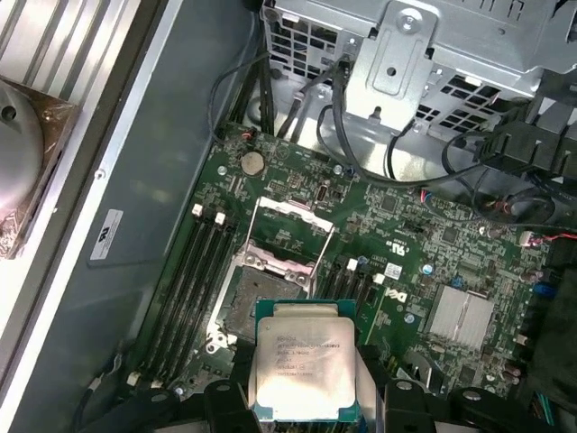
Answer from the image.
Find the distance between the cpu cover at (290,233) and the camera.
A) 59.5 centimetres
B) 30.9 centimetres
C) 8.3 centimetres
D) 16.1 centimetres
B)
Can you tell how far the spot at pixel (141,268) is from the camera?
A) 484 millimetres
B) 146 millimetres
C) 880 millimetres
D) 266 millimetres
D)
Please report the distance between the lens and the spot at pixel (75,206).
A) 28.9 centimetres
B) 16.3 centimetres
B)
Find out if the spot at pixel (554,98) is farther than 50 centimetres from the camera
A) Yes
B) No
B)
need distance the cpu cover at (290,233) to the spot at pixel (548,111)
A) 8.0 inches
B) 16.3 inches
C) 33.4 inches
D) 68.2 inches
A)
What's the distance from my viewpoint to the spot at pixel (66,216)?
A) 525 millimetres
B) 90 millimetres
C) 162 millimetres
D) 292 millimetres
C)
